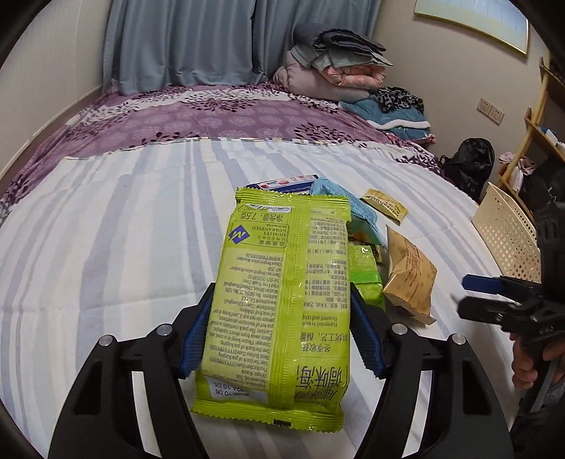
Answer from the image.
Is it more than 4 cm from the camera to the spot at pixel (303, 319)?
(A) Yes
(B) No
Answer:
A
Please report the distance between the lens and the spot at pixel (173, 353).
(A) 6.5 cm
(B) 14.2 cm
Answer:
A
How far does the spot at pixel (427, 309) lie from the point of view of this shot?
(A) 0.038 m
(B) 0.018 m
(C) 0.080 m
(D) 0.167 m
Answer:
D
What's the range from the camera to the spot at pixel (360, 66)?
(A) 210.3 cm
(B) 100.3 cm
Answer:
B
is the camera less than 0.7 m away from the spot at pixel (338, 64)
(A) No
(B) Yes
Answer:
A
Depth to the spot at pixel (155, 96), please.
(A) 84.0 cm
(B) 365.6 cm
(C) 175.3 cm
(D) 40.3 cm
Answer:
A
